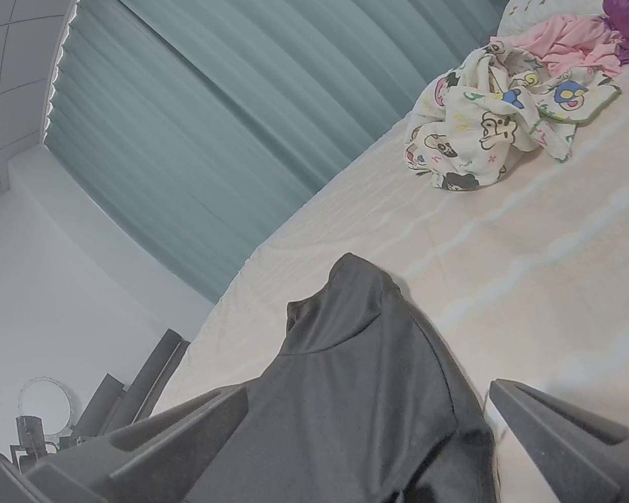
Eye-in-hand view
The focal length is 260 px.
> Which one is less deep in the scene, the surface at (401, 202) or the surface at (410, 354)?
The surface at (410, 354)
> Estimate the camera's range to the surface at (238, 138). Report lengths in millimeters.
1599 mm
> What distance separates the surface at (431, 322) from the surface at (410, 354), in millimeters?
32 mm
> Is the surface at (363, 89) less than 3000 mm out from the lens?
Yes
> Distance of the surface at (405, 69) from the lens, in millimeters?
1151 mm
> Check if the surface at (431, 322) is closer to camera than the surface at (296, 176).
Yes
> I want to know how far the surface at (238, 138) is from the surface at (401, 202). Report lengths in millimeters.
1508 mm
